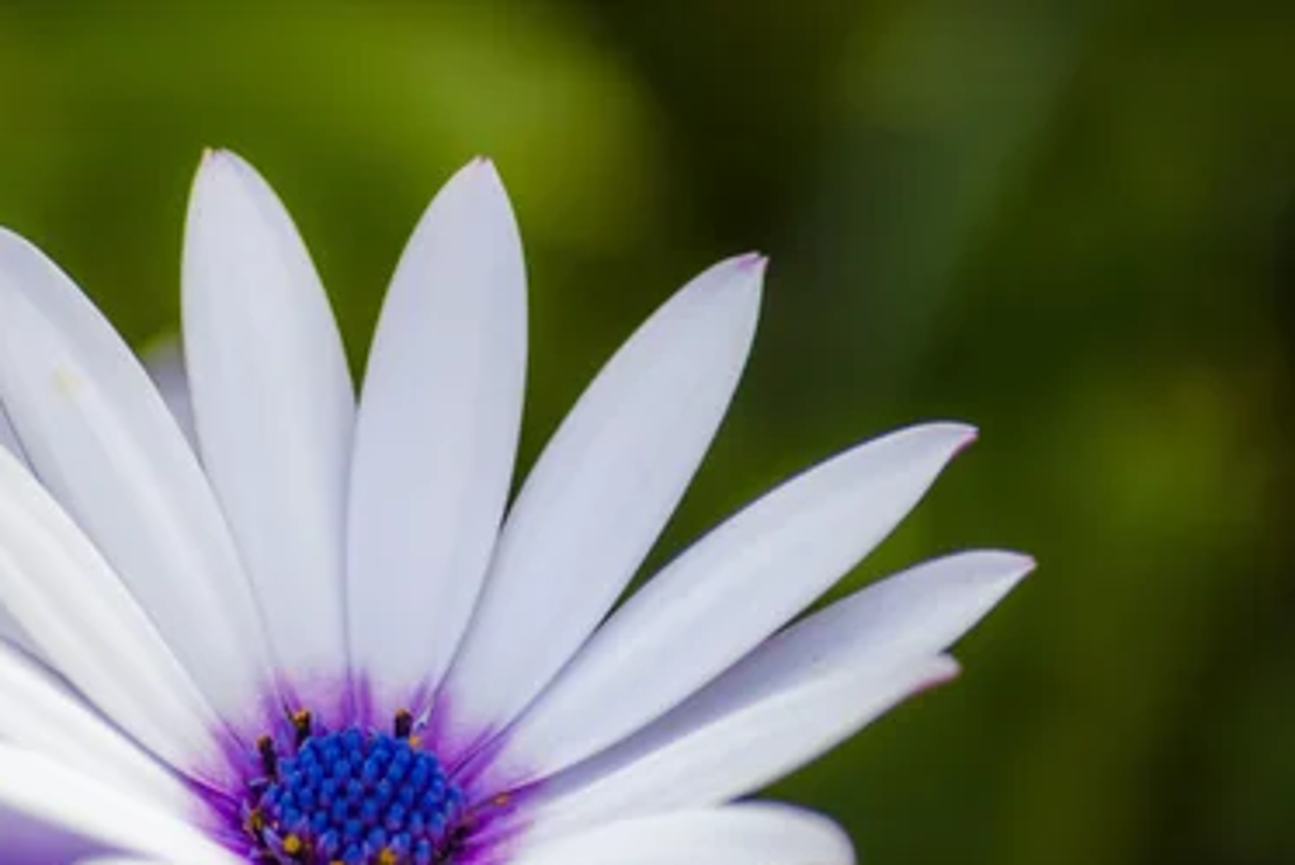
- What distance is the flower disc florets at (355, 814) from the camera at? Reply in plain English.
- Looks like 0.230 m.
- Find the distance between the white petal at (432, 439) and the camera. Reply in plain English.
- Close to 0.225 m.
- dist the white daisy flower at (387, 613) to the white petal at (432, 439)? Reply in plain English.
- It's about 0.010 m.
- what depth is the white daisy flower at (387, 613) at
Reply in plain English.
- Its depth is about 0.229 m.
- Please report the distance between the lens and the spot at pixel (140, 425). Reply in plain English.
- The depth is 0.216 m.
